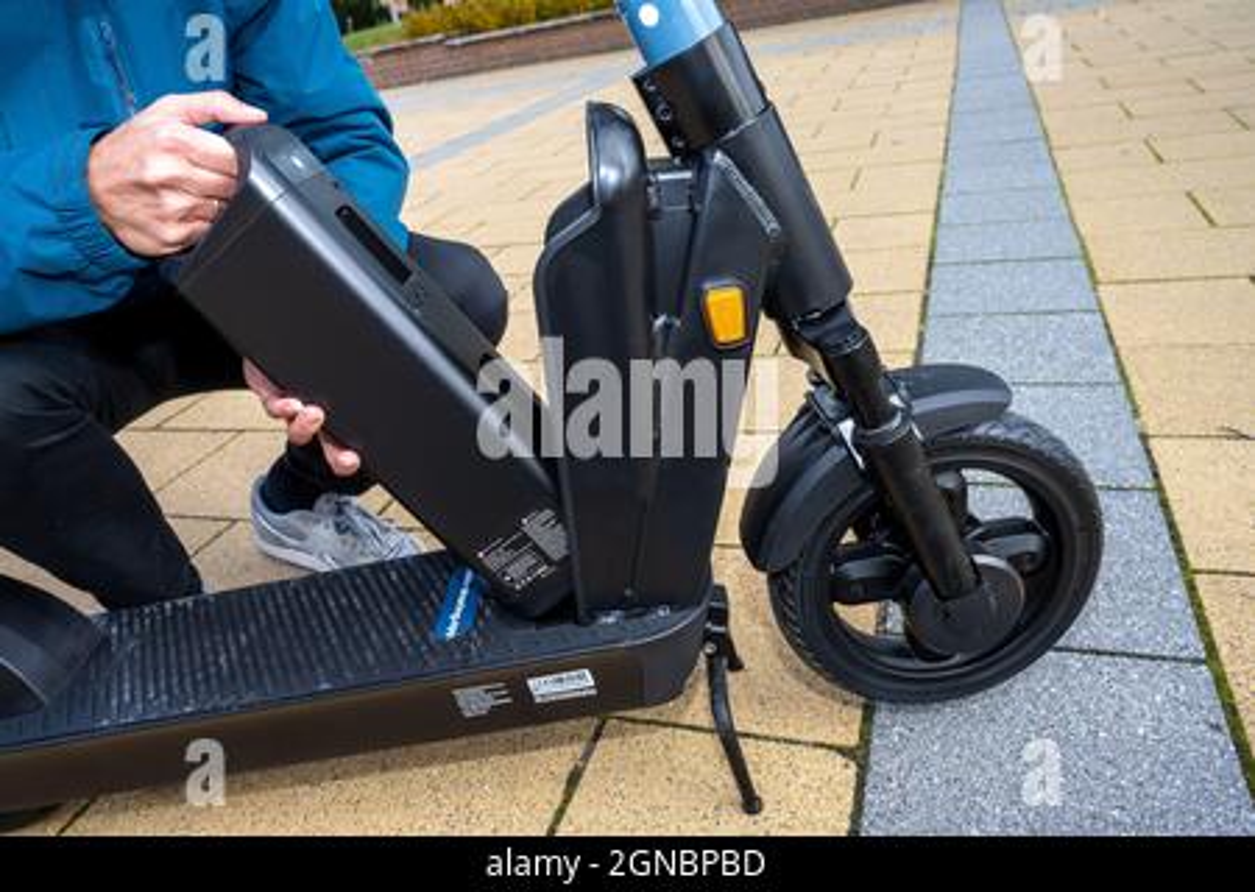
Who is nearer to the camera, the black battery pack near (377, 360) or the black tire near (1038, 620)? the black battery pack
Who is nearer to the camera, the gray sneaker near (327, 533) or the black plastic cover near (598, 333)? the black plastic cover
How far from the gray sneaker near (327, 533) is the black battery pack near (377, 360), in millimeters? 499 millimeters
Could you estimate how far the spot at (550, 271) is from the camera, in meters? 0.928 meters
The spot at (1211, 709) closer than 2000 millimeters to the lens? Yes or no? yes
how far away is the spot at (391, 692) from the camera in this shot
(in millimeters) 1045 millimeters
